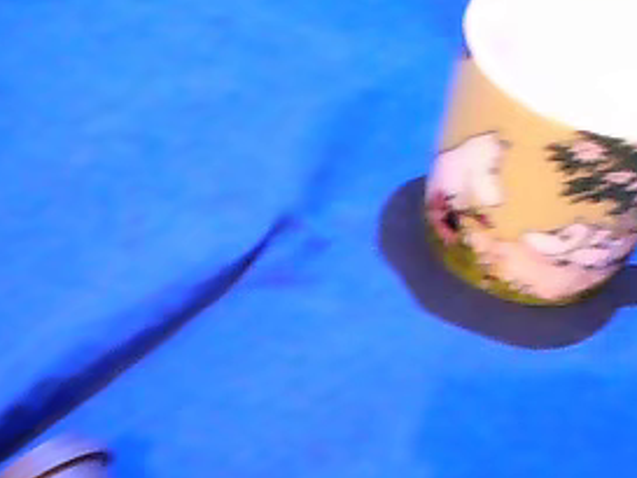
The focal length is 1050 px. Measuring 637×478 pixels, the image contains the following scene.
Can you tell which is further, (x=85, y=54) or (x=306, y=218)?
(x=85, y=54)

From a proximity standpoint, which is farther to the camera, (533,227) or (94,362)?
(533,227)

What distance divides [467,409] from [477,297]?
0.153 feet

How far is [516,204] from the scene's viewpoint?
0.32 metres

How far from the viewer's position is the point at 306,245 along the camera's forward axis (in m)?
0.35

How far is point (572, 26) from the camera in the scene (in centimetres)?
34.8

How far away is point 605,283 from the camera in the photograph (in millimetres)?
355

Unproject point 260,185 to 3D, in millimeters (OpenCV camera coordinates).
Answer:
(-19, -18, 352)

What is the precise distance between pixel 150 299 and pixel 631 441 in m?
0.15

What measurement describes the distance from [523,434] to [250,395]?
81 mm

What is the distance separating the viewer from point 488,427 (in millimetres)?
312

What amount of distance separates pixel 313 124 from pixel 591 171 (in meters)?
0.11

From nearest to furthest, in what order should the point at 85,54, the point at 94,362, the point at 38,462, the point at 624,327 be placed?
the point at 38,462
the point at 94,362
the point at 624,327
the point at 85,54

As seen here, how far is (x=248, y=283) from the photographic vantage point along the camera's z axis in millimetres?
334

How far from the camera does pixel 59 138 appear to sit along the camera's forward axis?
1.189ft

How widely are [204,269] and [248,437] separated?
0.181ft

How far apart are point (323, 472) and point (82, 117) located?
0.16 metres

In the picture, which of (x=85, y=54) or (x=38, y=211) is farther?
(x=85, y=54)

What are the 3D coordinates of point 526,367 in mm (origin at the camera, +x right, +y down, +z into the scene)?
(64, 40, 331)

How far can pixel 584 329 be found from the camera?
1.135 ft

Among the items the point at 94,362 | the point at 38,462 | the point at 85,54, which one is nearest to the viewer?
the point at 38,462

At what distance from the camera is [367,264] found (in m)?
0.35

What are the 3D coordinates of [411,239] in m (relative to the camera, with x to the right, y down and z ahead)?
(0.032, 0.000, 0.362)
